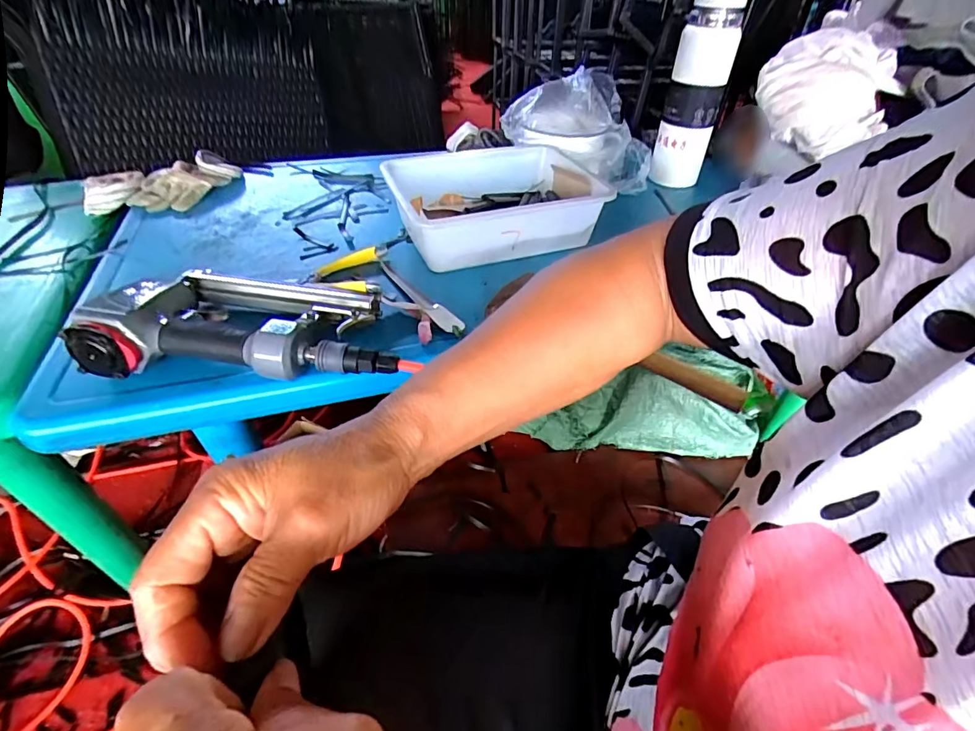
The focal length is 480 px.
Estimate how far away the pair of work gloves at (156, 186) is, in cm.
75.0
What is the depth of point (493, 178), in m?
0.622
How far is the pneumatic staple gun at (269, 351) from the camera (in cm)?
47.4
